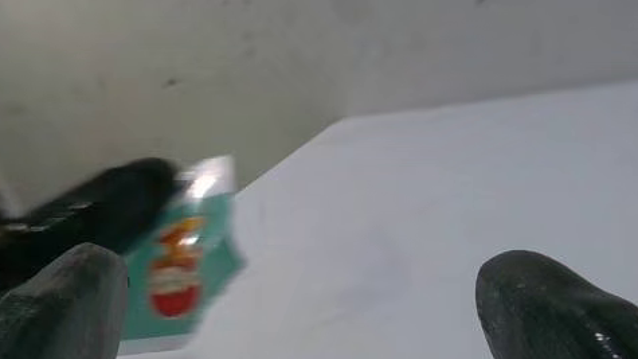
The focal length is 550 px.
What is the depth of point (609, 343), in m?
0.067
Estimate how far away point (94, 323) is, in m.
0.083
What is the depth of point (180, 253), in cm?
21.0
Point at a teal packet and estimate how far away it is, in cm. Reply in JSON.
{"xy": [181, 266], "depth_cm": 21.0}
